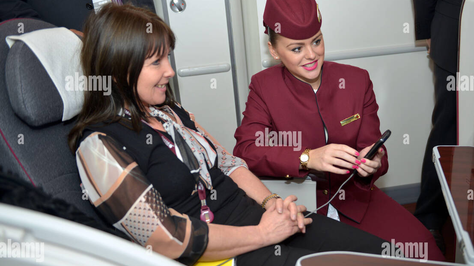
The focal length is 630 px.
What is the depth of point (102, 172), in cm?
145.2
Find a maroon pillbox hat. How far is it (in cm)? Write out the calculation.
Location: (292, 13)
Opposite edges: (265, 8), (320, 20)
Span in pixels = sqrt((320 - 265)**2 + (20 - 8)**2) = 56 px
Actual span ~ 16.6 cm
Depth = focal length * actual span / span in pixels = 630 * 16.6 / 56 = 186.8 cm
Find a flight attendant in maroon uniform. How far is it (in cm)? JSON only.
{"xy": [320, 125], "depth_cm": 197.0}
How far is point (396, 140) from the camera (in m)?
2.67
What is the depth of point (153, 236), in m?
1.46
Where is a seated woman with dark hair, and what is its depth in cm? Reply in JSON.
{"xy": [182, 166], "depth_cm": 160.3}
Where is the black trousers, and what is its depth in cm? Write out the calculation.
Location: (437, 137)
Opposite edges: (428, 227), (447, 70)
Span in pixels = sqrt((447 - 428)**2 + (227 - 70)**2) = 158 px
Actual span ~ 60.5 cm
Depth = focal length * actual span / span in pixels = 630 * 60.5 / 158 = 241.2 cm
